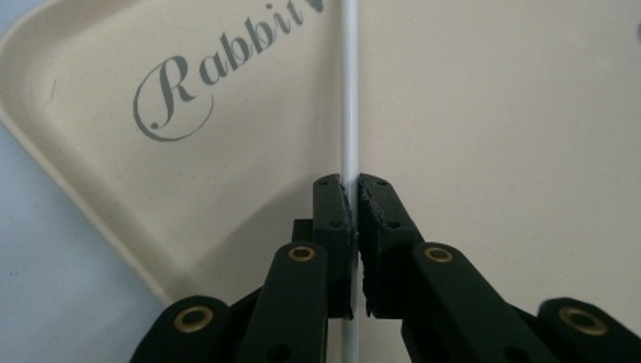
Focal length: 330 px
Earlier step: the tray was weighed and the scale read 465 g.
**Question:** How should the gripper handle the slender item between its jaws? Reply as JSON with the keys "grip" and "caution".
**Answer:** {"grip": "light but steady", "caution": "avoid squeezing or bending it, as it is thin"}

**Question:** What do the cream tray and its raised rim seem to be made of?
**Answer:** Smooth plastic or melamine

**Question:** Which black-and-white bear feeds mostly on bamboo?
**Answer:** The giant panda

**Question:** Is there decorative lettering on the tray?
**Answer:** Yes, the tray has decorative lettering on it.

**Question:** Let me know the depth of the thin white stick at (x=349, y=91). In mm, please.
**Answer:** 138

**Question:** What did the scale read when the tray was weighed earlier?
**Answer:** The scale read 465 g.

